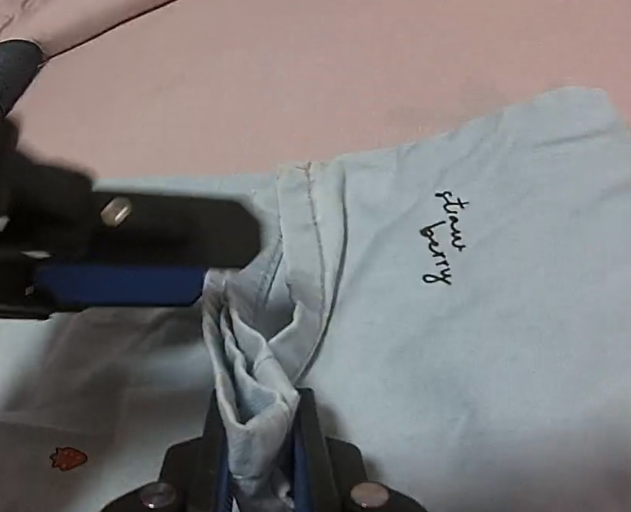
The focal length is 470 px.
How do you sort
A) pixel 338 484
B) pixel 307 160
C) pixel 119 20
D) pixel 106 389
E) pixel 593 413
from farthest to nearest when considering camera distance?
pixel 119 20 > pixel 307 160 > pixel 106 389 > pixel 593 413 > pixel 338 484

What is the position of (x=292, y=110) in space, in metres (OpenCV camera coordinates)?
(-0.012, -0.088, 0.274)

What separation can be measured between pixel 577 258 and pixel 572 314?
0.024 m

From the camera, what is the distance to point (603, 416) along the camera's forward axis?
5.08 inches

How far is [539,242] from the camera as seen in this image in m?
0.172

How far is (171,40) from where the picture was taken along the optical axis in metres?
0.450

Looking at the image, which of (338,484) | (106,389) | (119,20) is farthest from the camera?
(119,20)

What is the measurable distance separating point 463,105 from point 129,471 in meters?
0.234

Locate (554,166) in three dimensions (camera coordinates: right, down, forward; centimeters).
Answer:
(10.6, -4.1, 18.7)

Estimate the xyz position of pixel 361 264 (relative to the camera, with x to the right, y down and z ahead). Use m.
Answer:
(0.018, 0.003, 0.190)

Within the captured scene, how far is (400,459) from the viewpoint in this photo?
0.144m

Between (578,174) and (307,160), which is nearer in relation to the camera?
(578,174)

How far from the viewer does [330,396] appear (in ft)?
0.533

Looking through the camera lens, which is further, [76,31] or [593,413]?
[76,31]

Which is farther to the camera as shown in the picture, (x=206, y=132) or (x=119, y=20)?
(x=119, y=20)

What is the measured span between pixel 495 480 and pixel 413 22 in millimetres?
301

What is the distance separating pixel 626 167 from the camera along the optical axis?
0.564 feet

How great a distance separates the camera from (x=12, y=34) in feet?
2.030

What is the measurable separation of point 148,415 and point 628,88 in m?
0.289

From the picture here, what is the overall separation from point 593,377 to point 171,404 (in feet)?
0.530

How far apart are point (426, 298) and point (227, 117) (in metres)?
0.187

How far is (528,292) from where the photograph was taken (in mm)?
163

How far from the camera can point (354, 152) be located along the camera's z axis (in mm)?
228
